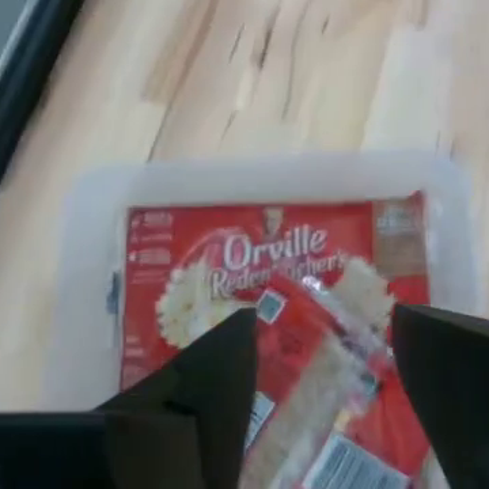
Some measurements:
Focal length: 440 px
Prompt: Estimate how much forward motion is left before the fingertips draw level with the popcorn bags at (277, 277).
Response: about 3.7 inches

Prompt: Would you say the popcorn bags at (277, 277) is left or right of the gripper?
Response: left

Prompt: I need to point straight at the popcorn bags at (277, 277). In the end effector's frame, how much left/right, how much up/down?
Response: left: 0.5 inches and down: 1.1 inches

